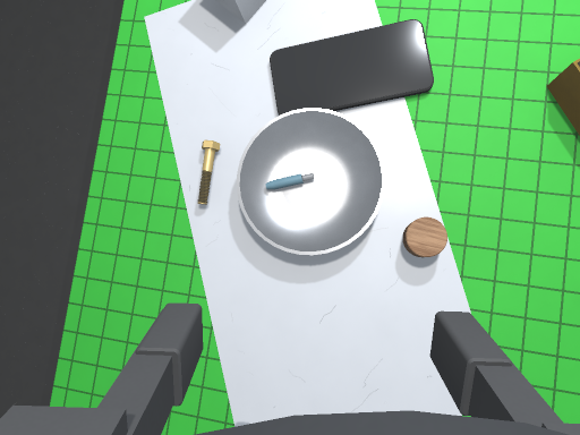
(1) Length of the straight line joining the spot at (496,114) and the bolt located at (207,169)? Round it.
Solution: Roughly 27 centimeters.
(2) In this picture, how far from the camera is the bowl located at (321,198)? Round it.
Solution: Roughly 38 centimeters.
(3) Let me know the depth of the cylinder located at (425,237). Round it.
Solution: Roughly 34 centimeters.
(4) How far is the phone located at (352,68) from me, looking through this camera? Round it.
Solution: Roughly 38 centimeters.
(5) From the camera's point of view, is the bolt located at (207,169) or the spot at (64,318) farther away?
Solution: The spot at (64,318).
